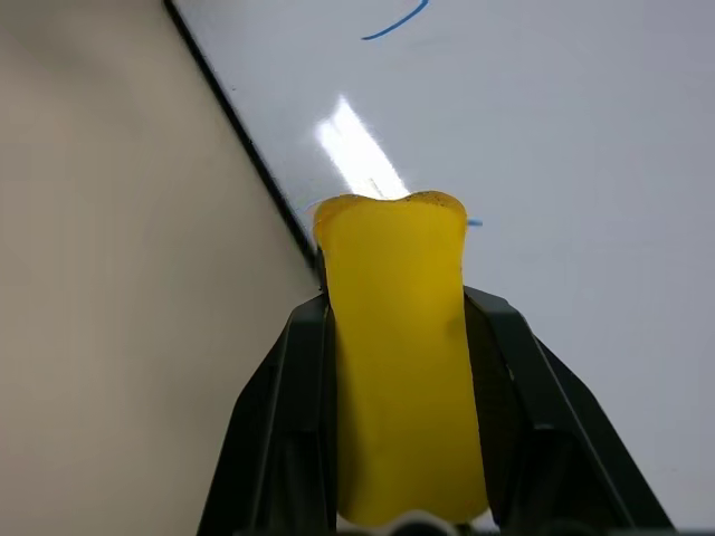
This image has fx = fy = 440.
Prompt: 13 cm: is the surface at (343, 419) farther than that from the camera? (yes/no)
Response: No

Prompt: what depth is the surface at (428, 408) at
Give it in cm. Digits only.
Response: 7.9

Prompt: At what distance from the camera does the surface at (398, 139) appear, in cm? Digits only.
Response: 17.3

Prompt: Which has the larger distance to the camera, the surface at (528, 363) or the surface at (291, 163)?
Response: surface at (291, 163)

Prompt: How far from the camera would you say the surface at (570, 388) is, in cm? Digits only.
Response: 6.6

Prompt: what's the real distance the surface at (570, 388) to the surface at (374, 478)
Give it in cm. Digits only.
Response: 3.6

Prompt: Find the depth of the surface at (374, 478). Give it in cm. Digits only.
Response: 7.7

